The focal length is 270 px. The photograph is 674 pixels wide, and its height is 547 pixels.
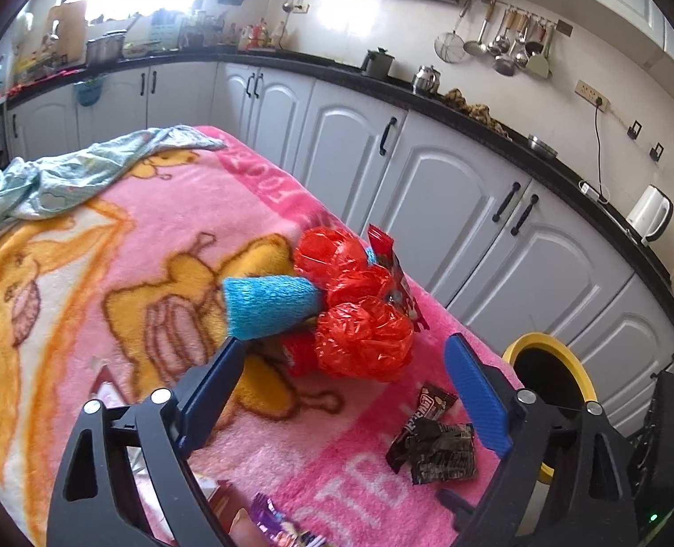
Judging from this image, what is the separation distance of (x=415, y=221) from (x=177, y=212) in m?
0.687

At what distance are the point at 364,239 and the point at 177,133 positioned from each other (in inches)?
27.66

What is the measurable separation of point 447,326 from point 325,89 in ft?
2.972

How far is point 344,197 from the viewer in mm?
962

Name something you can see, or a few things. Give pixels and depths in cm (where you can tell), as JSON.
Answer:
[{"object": "red snack packet", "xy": [392, 271]}, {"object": "desk", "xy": [163, 235], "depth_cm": 25.7}, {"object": "purple wrapper", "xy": [291, 537]}, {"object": "white kettle", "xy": [650, 214]}, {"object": "pale green cloth", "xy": [74, 174]}, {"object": "blue fuzzy roll", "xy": [270, 304], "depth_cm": 17.1}]

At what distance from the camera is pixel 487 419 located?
72 millimetres

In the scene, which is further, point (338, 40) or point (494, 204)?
point (338, 40)

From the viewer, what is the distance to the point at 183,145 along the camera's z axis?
41.3 cm

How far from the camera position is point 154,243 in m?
0.245

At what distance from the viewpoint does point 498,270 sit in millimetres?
681

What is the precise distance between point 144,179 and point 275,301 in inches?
13.14

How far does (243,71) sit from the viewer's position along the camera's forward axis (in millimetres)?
1028

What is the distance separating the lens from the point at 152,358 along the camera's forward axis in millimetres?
166

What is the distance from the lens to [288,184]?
384 millimetres

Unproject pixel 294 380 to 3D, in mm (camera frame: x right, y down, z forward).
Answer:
(-32, 80, 193)

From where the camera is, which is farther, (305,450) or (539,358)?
(539,358)

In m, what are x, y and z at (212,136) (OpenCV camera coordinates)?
(-0.266, -0.290, 0.484)

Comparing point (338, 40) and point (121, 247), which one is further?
point (338, 40)
